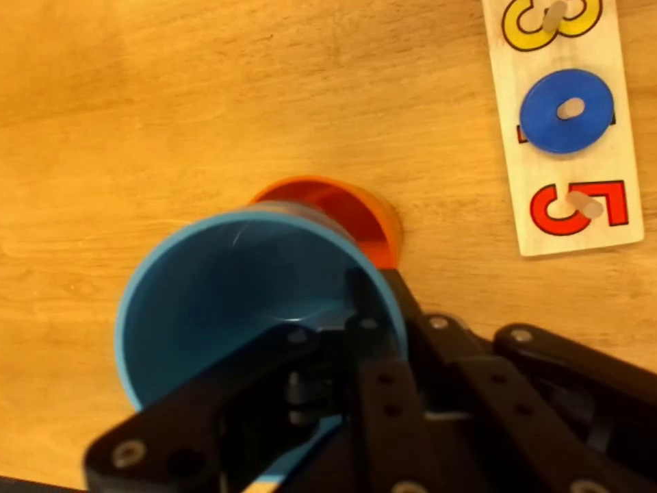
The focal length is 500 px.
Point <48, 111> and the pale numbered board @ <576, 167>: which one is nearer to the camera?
pale numbered board @ <576, 167>
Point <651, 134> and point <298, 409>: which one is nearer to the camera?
point <298, 409>
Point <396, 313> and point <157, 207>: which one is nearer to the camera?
point <396, 313>
